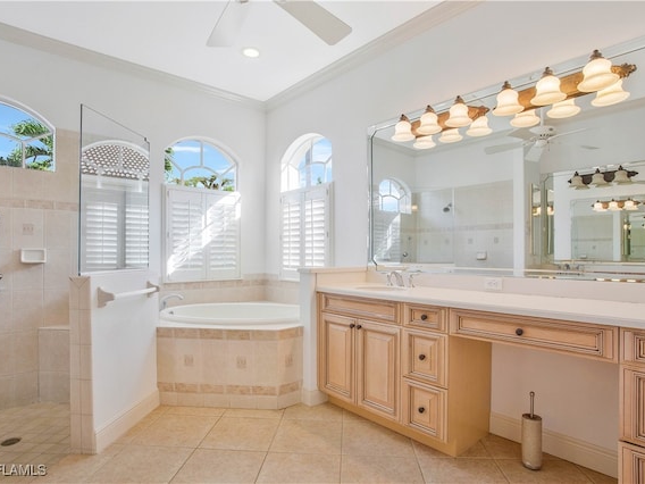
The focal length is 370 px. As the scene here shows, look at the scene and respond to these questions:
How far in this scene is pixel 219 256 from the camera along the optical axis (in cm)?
426

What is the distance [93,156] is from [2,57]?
65.2 inches

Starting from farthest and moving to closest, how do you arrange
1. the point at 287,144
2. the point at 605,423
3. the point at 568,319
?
1. the point at 287,144
2. the point at 605,423
3. the point at 568,319

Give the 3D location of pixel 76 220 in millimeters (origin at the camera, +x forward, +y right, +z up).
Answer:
(3323, -2159, 185)

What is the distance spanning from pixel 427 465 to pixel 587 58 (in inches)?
95.2

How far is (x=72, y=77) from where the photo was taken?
340cm

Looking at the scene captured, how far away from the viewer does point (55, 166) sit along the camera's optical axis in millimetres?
3248

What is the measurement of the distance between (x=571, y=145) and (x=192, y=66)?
3353mm

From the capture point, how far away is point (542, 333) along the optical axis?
168cm

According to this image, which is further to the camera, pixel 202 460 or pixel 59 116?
pixel 59 116

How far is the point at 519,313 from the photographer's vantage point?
1723 millimetres

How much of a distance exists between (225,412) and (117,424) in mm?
689

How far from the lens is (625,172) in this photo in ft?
6.34

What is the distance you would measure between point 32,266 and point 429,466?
330 centimetres

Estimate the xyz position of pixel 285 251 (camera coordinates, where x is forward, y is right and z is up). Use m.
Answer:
(4.30, -0.42, -0.11)

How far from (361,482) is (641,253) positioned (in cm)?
185

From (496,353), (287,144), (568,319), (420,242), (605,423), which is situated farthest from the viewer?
(287,144)

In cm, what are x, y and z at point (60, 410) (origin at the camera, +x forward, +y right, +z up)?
(285, -197, -127)

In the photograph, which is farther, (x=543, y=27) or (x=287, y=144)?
(x=287, y=144)

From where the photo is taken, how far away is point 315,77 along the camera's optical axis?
12.5 ft

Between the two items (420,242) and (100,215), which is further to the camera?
(420,242)

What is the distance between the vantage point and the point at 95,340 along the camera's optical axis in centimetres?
225

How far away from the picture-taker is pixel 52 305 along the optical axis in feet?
10.4
